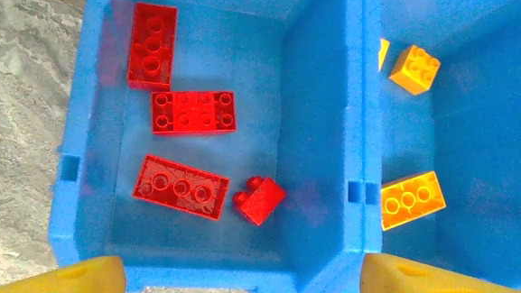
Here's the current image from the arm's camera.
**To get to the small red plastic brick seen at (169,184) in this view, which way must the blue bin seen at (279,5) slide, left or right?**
left

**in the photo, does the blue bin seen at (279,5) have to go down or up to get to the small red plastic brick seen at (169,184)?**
down

